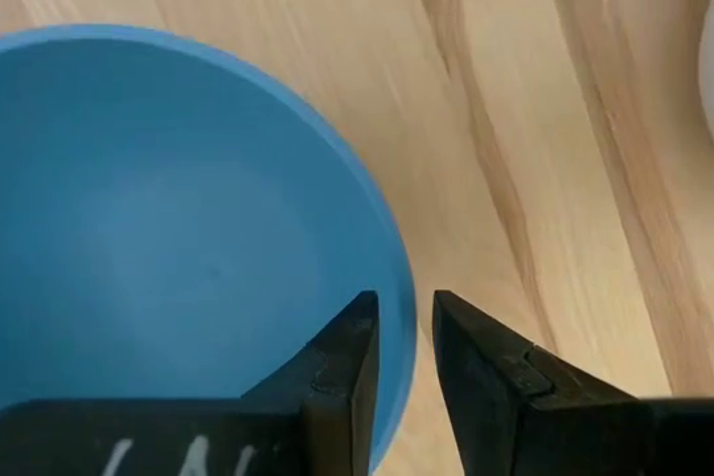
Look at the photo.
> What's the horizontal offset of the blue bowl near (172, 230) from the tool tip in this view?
left by 84 millimetres
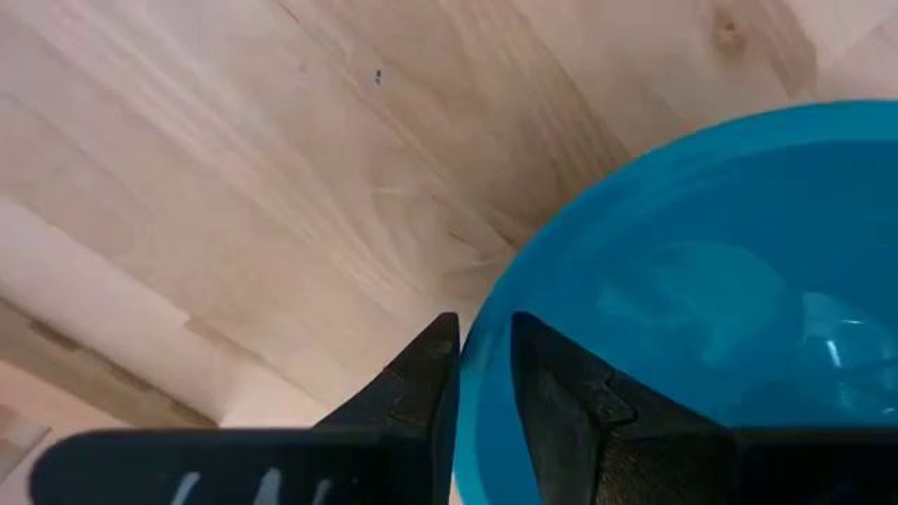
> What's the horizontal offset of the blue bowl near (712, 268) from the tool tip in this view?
right by 64 millimetres
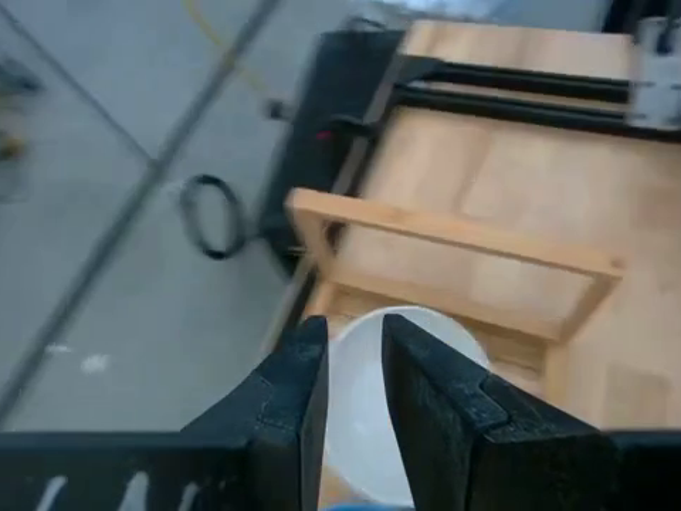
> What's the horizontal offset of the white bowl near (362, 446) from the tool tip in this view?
right by 22 millimetres
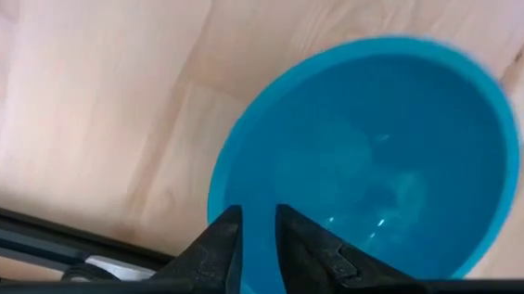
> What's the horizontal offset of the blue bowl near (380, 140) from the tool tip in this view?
right by 76 millimetres
